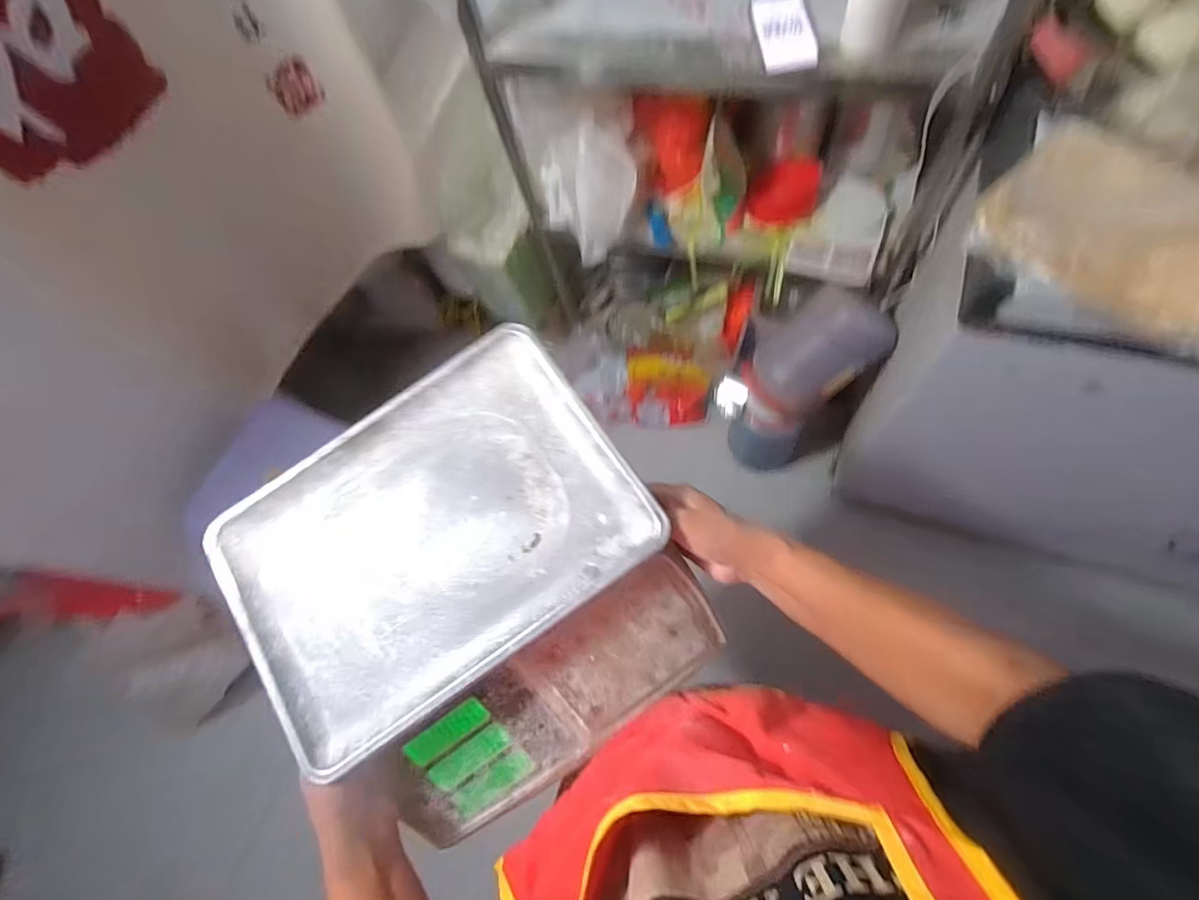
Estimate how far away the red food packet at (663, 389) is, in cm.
146.0
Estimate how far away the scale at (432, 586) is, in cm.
45.9
